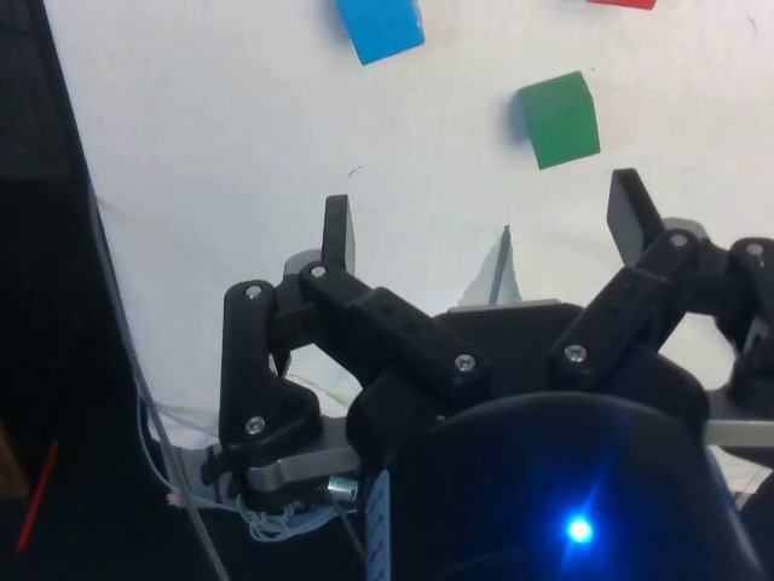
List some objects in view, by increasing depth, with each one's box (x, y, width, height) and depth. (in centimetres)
blue cube: [336, 0, 88, 65]; 51.6 cm
green cube: [519, 71, 82, 98]; 56.9 cm

